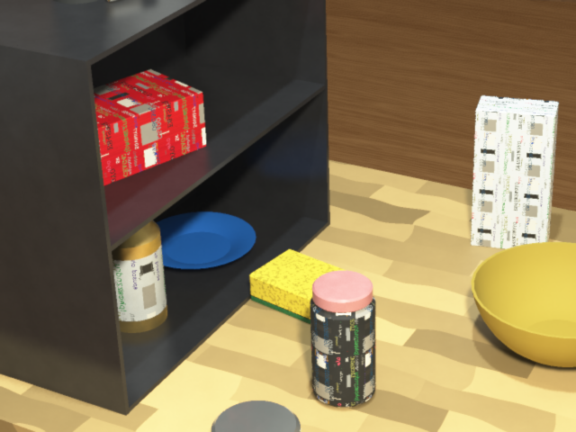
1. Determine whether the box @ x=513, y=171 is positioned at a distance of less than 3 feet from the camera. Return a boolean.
false
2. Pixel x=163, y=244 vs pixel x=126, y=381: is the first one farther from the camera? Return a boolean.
true
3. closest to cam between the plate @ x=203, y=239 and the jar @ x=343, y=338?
Looks like the jar.
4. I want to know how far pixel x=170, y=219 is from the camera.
Somewhere near 5.3 feet.
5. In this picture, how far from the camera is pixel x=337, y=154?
It's about 10.9 feet away.
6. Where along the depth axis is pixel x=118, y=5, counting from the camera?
I'd estimate 4.1 feet.
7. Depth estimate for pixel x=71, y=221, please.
The depth is 4.0 feet.
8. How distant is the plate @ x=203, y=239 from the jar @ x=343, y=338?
The distance is about 1.3 feet.
